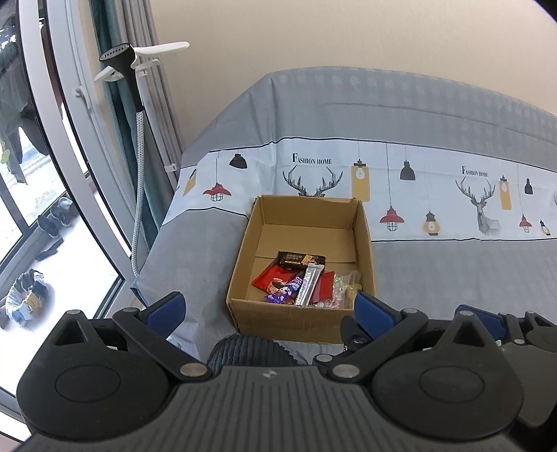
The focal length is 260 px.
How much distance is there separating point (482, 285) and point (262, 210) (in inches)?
26.94

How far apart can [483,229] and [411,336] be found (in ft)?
2.959

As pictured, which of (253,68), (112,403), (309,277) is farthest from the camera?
(253,68)

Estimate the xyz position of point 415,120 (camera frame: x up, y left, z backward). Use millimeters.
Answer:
(382, -488, -722)

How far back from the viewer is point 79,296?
50.65 inches

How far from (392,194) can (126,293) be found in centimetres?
125.5

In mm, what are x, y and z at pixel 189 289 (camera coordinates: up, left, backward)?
(-108, 158, -470)

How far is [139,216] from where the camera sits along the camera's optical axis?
0.896 meters

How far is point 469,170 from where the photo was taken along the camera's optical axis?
70.9 cm

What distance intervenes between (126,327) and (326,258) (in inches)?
24.26

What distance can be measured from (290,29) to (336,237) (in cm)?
79.2

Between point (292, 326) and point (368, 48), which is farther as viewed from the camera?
point (368, 48)

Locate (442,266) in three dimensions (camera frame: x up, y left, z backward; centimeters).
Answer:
(-9.6, -48.6, -61.8)

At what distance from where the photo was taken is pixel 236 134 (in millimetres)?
859

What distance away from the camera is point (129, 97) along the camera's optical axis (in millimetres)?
733

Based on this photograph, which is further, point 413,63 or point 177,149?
point 177,149

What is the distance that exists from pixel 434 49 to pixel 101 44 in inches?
49.17

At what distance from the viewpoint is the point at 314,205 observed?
0.697 meters

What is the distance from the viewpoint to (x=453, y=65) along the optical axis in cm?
65.7

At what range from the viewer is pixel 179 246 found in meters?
0.539

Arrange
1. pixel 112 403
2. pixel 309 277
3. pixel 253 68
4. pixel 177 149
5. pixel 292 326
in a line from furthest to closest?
pixel 177 149
pixel 253 68
pixel 309 277
pixel 292 326
pixel 112 403

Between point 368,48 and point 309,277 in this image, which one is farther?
point 368,48

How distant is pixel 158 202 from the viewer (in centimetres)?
105.9
